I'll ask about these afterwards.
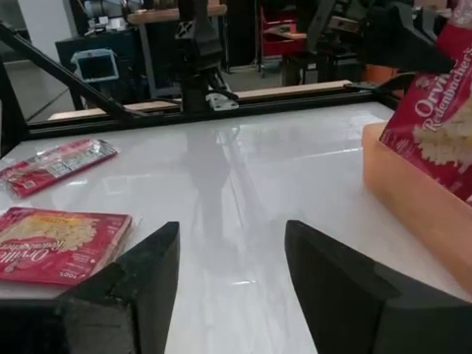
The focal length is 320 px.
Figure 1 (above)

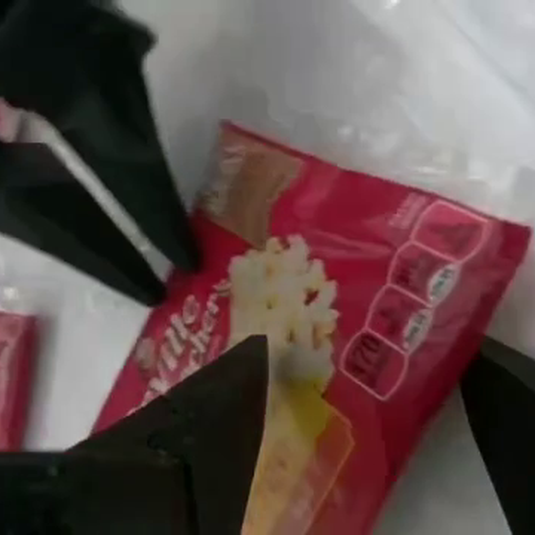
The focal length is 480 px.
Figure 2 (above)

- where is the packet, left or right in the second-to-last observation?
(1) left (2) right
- (1) left
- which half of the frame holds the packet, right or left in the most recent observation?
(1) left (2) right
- (2) right
